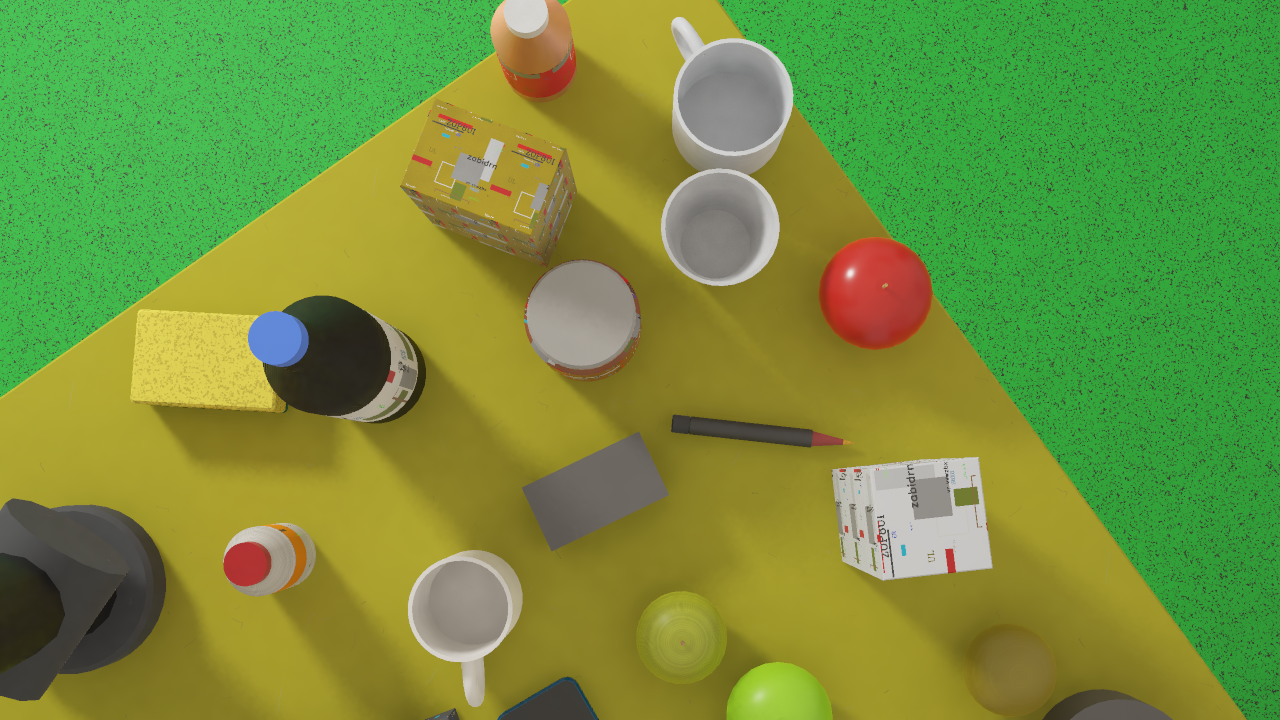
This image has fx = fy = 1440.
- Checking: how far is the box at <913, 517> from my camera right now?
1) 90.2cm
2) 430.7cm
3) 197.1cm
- 1) 90.2cm
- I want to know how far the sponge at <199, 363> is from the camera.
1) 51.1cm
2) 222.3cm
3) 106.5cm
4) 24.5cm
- 3) 106.5cm
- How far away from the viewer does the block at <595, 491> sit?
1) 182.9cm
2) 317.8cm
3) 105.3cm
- 3) 105.3cm
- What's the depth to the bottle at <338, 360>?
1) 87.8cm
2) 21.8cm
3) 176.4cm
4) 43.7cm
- 1) 87.8cm
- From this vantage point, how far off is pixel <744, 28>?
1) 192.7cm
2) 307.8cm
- 1) 192.7cm
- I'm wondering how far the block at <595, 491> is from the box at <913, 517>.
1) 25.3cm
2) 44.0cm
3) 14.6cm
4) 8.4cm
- 1) 25.3cm
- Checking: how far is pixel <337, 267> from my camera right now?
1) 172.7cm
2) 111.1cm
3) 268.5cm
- 2) 111.1cm
